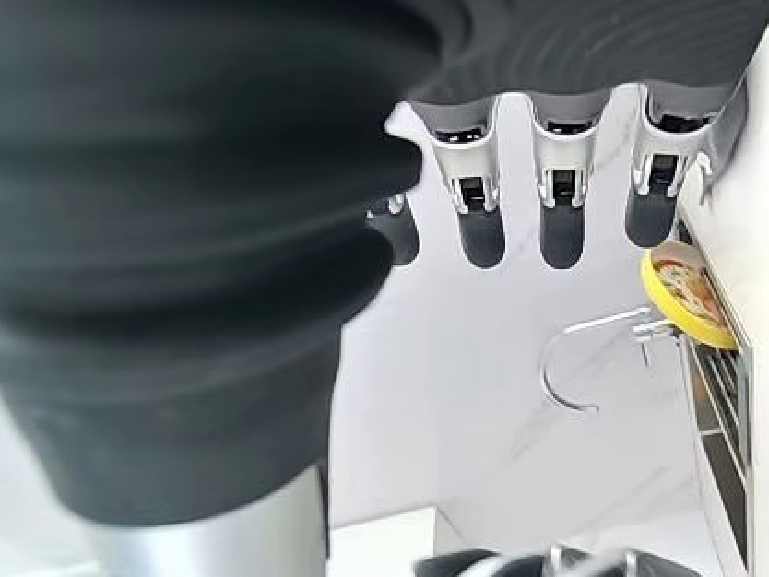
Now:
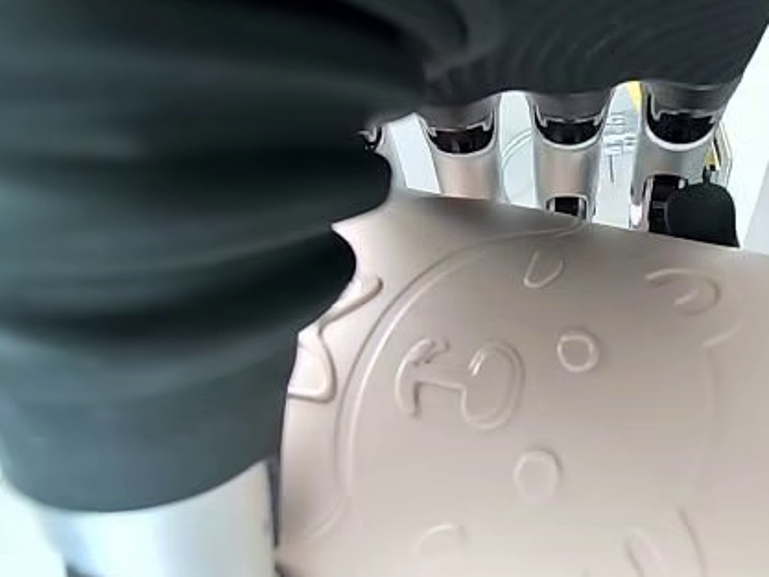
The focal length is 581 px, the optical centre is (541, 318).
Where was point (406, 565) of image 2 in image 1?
out of view
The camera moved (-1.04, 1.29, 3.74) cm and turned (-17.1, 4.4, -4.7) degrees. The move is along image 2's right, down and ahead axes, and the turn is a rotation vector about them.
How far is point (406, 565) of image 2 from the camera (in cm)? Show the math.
Same point in image 1: out of view, so can't triangulate
Estimated depth ≈ 7.7 cm
